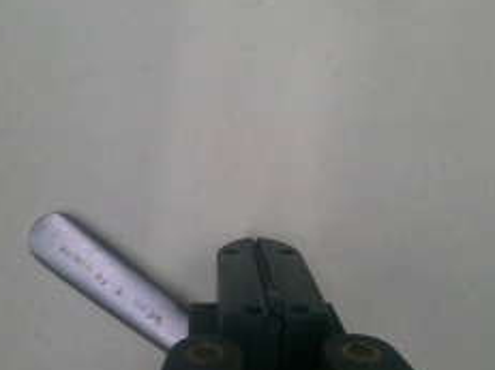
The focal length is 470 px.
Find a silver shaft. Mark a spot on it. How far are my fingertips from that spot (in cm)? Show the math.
Where the fingertips would meet: at (250, 274), depth ≈ 11.2 cm
Silver shaft: at (73, 253), depth ≈ 11.3 cm
Ahead = object depth - fingertip depth = 11.3 - 11.2 = 0.1 cm
Right of the fingertips ≈ -4.3 cm
Down from the fingertips ≈ -0.5 cm
Straight-line distance = sqrt(ahead^2 + right^2 + down^2) = sqrt(0.1^2 + (-4.3)^2 + (-0.5)^2) = 4.3 cm
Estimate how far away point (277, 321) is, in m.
0.075
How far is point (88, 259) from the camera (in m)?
0.113
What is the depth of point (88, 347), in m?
0.115
